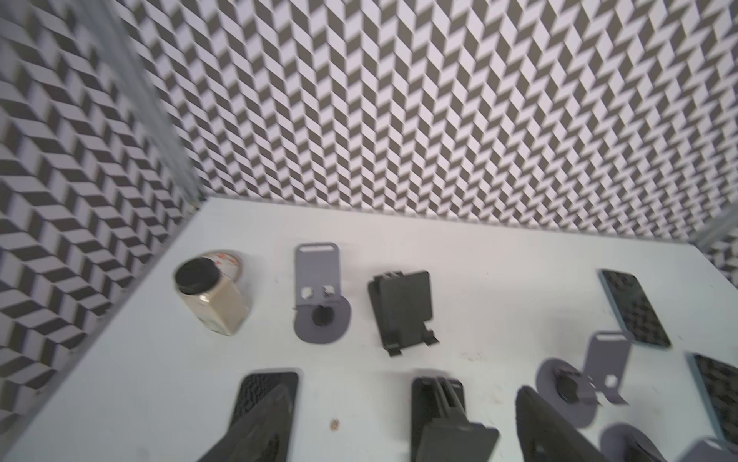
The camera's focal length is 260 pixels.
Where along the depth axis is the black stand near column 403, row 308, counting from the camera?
Roughly 34.2 cm
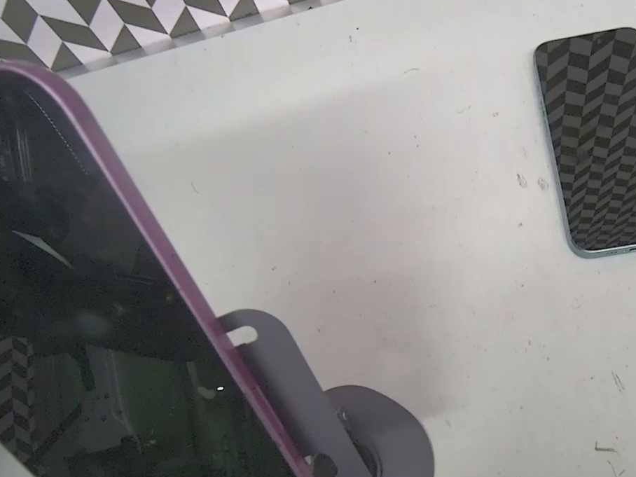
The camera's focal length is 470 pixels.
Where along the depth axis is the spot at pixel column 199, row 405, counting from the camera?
Roughly 14.4 cm
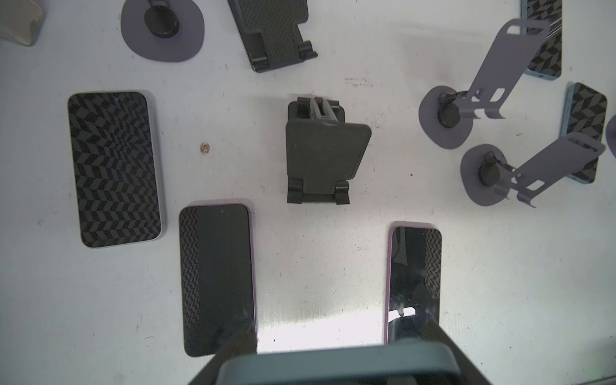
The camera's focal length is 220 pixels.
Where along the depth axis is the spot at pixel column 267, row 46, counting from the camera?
Roughly 24.5 cm
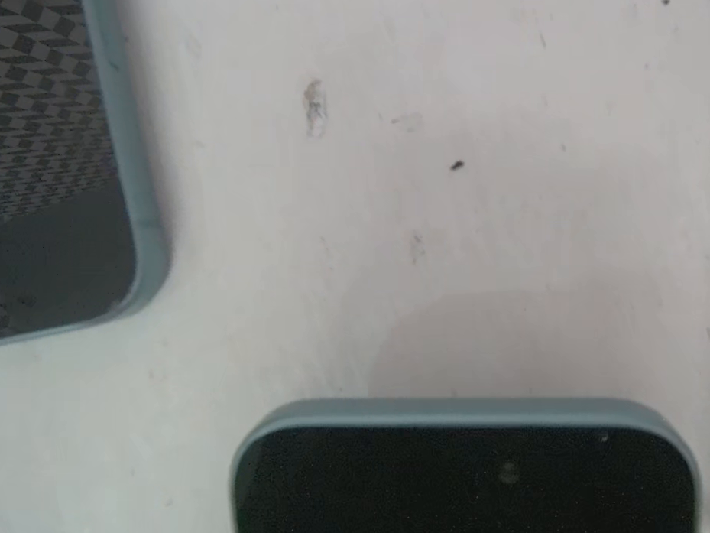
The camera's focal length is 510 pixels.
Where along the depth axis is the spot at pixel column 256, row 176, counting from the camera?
Roughly 10.5 cm
